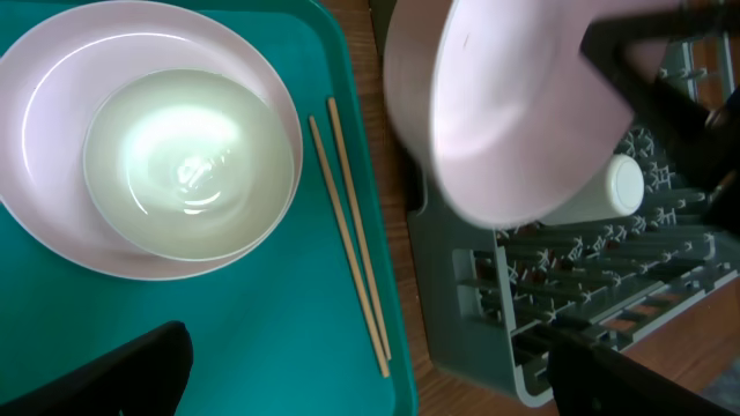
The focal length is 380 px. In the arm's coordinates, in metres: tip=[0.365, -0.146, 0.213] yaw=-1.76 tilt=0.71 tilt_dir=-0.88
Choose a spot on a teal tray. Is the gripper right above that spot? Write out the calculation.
Teal tray: pixel (271, 313)
Where the gripper would land: (231, 270)
Gap right in the picture: about 0.031 m
Gap up in the picture: about -0.035 m
Picture right, in the arm's axes = (cos(yaw), sin(yaw)) = (cos(-1.76), sin(-1.76)) = (-0.188, -0.982)
Picture up, in the arm's axes = (-sin(yaw), cos(yaw)) = (0.982, -0.188)
Move = gap right * picture right + gap up * picture up = 0.031 * (-0.188, -0.982) + (-0.035) * (0.982, -0.188) = (-0.040, -0.024) m
Goal = tip + move = (0.365, -0.146) + (-0.040, -0.024) = (0.325, -0.170) m
Distance to move = sqrt((-0.040)^2 + (-0.024)^2) = 0.047 m
Lined up (within 0.02 m)? 0.047 >= 0.02, so no
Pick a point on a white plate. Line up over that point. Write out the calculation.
White plate: pixel (106, 42)
Where the gripper would land: (231, 270)
Gap right in the picture: about -0.084 m
Gap up in the picture: about 0.152 m
Picture right, in the arm's axes = (cos(yaw), sin(yaw)) = (cos(-1.76), sin(-1.76)) = (-0.188, -0.982)
Picture up, in the arm's axes = (-sin(yaw), cos(yaw)) = (0.982, -0.188)
Move = gap right * picture right + gap up * picture up = -0.084 * (-0.188, -0.982) + 0.152 * (0.982, -0.188) = (0.165, 0.054) m
Goal = tip + move = (0.365, -0.146) + (0.165, 0.054) = (0.530, -0.092) m
Distance to move = sqrt(0.165^2 + 0.054^2) = 0.174 m
Already lined up (within 0.02 m)? 0.174 >= 0.02, so no
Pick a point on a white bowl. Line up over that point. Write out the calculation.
White bowl: pixel (189, 157)
Where the gripper would land: (231, 270)
Gap right in the picture: about -0.032 m
Gap up in the picture: about 0.081 m
Picture right, in the arm's axes = (cos(yaw), sin(yaw)) = (cos(-1.76), sin(-1.76)) = (-0.188, -0.982)
Picture up, in the arm's axes = (-sin(yaw), cos(yaw)) = (0.982, -0.188)
Move = gap right * picture right + gap up * picture up = -0.032 * (-0.188, -0.982) + 0.081 * (0.982, -0.188) = (0.086, 0.016) m
Goal = tip + move = (0.365, -0.146) + (0.086, 0.016) = (0.451, -0.130) m
Distance to move = sqrt(0.086^2 + 0.016^2) = 0.087 m
Already lined up (within 0.02 m)? 0.087 >= 0.02, so no
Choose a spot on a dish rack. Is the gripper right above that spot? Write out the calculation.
Dish rack: pixel (599, 277)
Where the gripper would land: (231, 270)
Gap right in the picture: about 0.356 m
Gap up in the picture: about -0.015 m
Picture right, in the arm's axes = (cos(yaw), sin(yaw)) = (cos(-1.76), sin(-1.76)) = (-0.188, -0.982)
Picture up, in the arm's axes = (-sin(yaw), cos(yaw)) = (0.982, -0.188)
Move = gap right * picture right + gap up * picture up = 0.356 * (-0.188, -0.982) + (-0.015) * (0.982, -0.188) = (-0.082, -0.347) m
Goal = tip + move = (0.365, -0.146) + (-0.082, -0.347) = (0.283, -0.493) m
Distance to move = sqrt((-0.082)^2 + (-0.347)^2) = 0.357 m
Lined up (within 0.02 m)? 0.357 >= 0.02, so no
